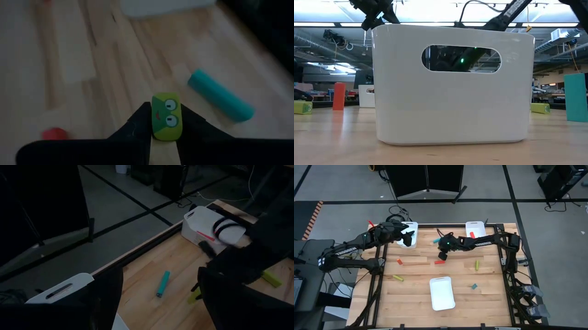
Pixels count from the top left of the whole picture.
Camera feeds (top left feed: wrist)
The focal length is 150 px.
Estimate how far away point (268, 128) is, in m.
0.173
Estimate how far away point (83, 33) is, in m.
0.225
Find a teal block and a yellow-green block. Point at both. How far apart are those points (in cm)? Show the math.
Teal block: pixel (220, 95), depth ≈ 16.4 cm
Yellow-green block: pixel (166, 110), depth ≈ 7.8 cm
Gap in the image plane ≈ 7.0 cm
Depth gap = 16.4 - 7.8 = 8.6 cm
Total distance = √(gap in the image plane² + depth gap²) = √(7.0² + 8.6²) = 11.1 cm
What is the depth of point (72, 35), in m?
0.222
